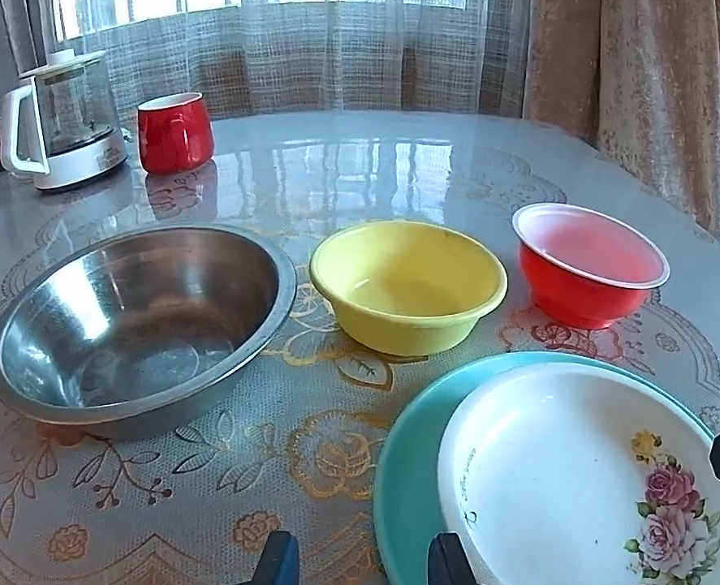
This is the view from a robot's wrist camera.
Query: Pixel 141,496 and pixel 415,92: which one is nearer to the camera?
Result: pixel 141,496
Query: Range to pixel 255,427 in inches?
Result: 9.5 inches
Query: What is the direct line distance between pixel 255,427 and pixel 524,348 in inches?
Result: 6.7 inches
